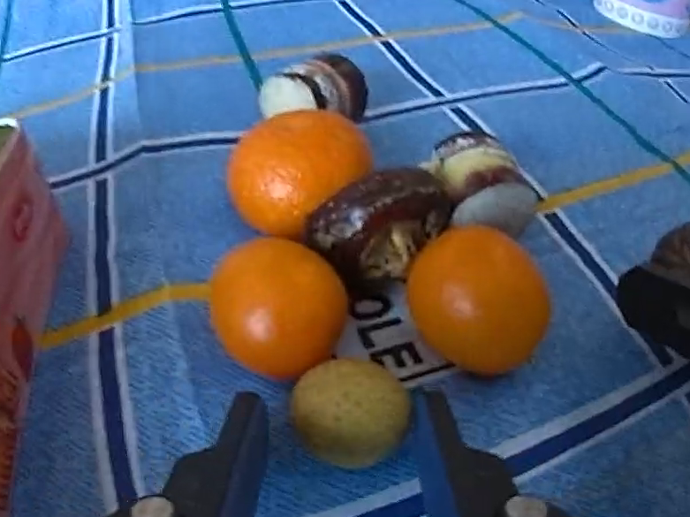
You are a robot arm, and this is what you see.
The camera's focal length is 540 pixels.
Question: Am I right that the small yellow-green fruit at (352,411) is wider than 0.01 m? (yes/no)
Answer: Yes

